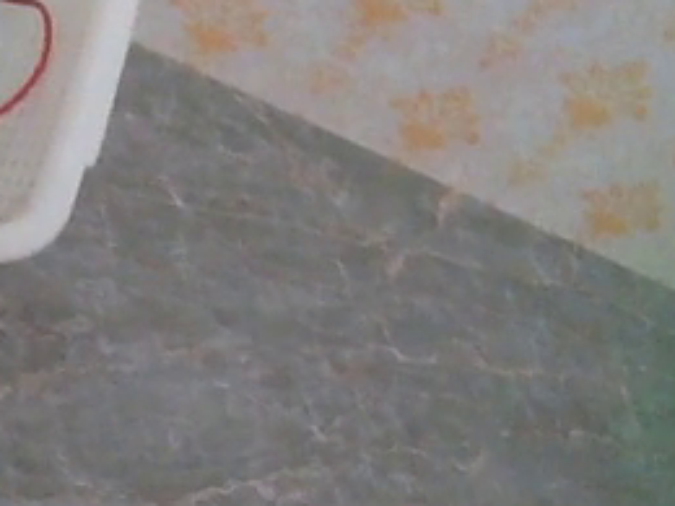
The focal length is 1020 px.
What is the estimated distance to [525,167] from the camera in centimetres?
66.4

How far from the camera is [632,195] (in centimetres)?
68.2

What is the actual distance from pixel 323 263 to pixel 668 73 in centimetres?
21.7

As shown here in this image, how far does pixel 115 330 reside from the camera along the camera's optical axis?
1.528 feet

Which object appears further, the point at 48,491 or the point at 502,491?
the point at 502,491

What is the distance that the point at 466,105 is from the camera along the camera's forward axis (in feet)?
2.057

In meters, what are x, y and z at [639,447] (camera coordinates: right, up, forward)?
(0.174, -0.115, 0.627)

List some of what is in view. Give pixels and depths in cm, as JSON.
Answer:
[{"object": "white basket", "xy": [81, 131], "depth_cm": 37.8}]

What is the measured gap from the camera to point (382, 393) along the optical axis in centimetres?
53.8

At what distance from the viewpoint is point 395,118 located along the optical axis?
63.4 centimetres

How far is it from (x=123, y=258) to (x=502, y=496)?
0.760 ft

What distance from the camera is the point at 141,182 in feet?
1.731

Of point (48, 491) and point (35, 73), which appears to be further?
point (35, 73)

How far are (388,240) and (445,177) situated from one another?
80 millimetres

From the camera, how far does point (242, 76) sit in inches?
23.94

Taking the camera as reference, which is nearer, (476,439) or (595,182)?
(476,439)

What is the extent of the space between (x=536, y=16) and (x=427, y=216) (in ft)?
0.418

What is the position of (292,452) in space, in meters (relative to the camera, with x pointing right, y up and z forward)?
(-0.022, -0.095, 0.483)
